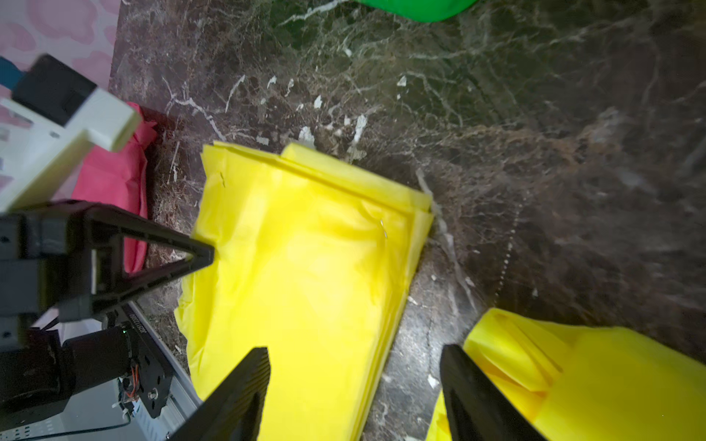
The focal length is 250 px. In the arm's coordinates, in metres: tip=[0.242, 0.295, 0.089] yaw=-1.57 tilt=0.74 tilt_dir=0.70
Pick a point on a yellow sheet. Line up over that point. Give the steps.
Yellow sheet: at (587, 403)
Going straight down, the gripper lands at: (410, 312)
Error right in the image ≈ 0.079 m
Error up in the image ≈ -0.017 m
Image right, in the arm's axes = (cos(yaw), sin(yaw)) = (cos(-1.57), sin(-1.57)) = (0.001, -1.000)
Image up, in the arm's axes = (-sin(yaw), cos(yaw)) = (1.000, 0.001)
Move = error right × image right + error up × image up = 0.079 × (0.001, -1.000) + (-0.017) × (1.000, 0.001) = (-0.017, -0.079) m
New position = tip + move = (0.242, 0.295) + (-0.017, -0.079) = (0.225, 0.216) m
Distance to move = √((-0.017)² + (-0.079)²) = 0.081 m
Lined up already (within 0.02 m)? 0.081 ≥ 0.02, so no
